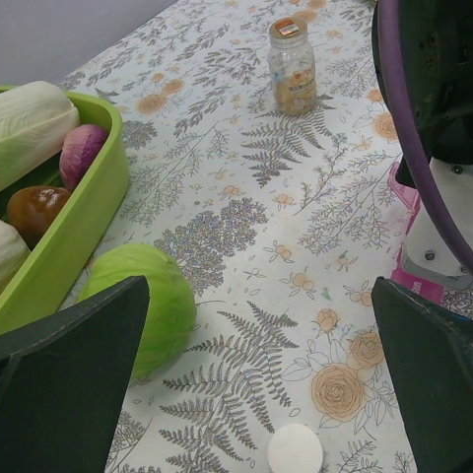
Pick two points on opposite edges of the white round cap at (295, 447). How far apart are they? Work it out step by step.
Real span ≈ 3.9 cm
Edge pixels: (267, 447), (322, 447)
Apparent span = 322 - 267 = 55 px
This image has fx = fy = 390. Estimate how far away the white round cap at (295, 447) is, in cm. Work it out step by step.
Depth = focal length × real span / apparent span = 390 × 3.9 / 55 = 27.7 cm
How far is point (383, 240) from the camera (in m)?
0.352
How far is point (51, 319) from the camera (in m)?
0.098
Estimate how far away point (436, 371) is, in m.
0.096
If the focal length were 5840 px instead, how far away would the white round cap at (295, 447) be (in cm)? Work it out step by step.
Depth = focal length × real span / apparent span = 5840 × 3.9 / 55 = 414.1 cm
